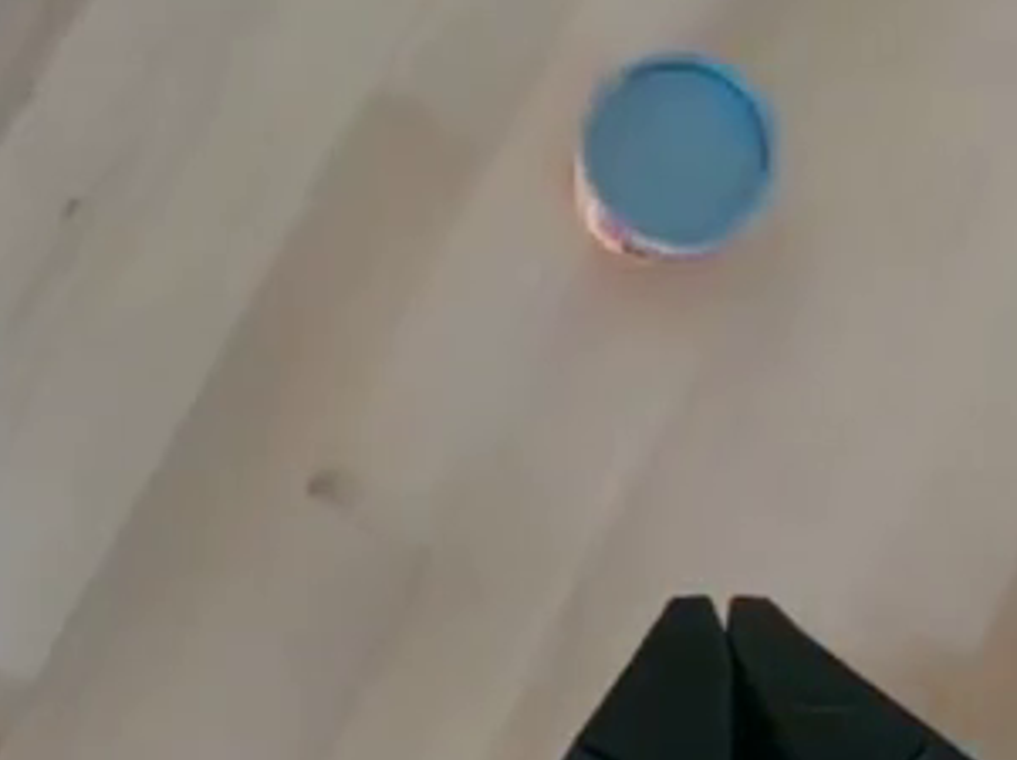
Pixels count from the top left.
Give me the depth of the can @ 677,160.
[a] 332.1 centimetres
[b] 36.3 centimetres
[c] 158.8 centimetres
[d] 75.9 centimetres
[b] 36.3 centimetres
Looking at the can @ 677,160, how wide is it?
[a] 2.1 centimetres
[b] 10.9 centimetres
[c] 6.3 centimetres
[d] 3.7 centimetres
[c] 6.3 centimetres
